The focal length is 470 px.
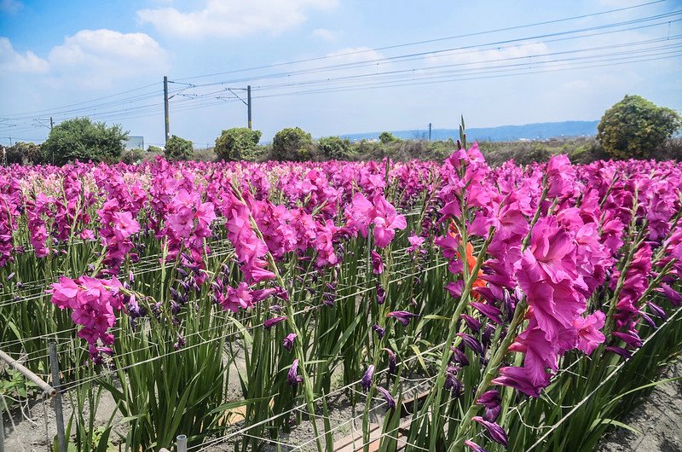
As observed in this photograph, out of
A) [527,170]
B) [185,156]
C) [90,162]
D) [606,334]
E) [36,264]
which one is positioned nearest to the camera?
[606,334]

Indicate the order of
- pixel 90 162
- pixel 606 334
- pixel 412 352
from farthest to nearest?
pixel 90 162, pixel 412 352, pixel 606 334

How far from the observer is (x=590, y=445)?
6.60 feet

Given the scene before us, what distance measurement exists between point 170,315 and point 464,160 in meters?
1.60

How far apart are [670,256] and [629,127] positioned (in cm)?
1684

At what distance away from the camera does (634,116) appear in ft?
53.7

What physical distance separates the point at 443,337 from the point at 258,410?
1.42m

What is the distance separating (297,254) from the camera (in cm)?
243

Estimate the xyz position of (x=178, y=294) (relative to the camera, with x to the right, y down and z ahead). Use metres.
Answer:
(-0.79, 0.34, 2.32)

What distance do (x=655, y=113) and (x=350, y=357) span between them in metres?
17.8

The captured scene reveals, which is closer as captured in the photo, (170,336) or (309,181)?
(170,336)

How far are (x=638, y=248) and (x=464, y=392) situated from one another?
3.75ft

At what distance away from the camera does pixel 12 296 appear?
339cm

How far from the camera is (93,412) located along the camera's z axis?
2.01 metres

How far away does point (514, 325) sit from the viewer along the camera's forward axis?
101cm

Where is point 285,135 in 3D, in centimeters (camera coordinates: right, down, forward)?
(-269, -437, 2281)

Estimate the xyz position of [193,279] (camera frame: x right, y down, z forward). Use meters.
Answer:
(-0.76, 0.28, 2.46)

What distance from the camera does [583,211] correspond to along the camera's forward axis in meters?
1.69

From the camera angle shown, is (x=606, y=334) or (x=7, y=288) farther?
(x=7, y=288)

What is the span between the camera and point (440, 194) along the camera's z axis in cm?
162

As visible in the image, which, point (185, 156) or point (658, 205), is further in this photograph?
point (185, 156)

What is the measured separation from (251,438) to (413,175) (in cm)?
415

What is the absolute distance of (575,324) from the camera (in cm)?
137
